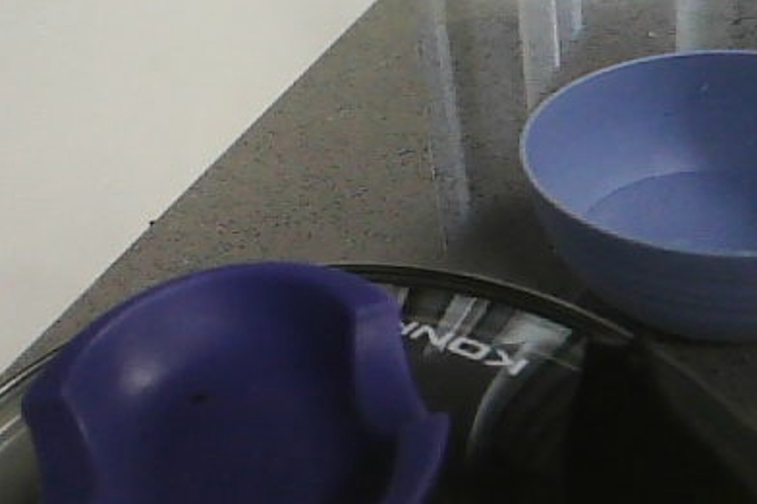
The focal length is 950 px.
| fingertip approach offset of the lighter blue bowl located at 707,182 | 0.303 m. |
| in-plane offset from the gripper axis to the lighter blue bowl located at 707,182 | Right: 0.208 m, then down: 0.107 m. |
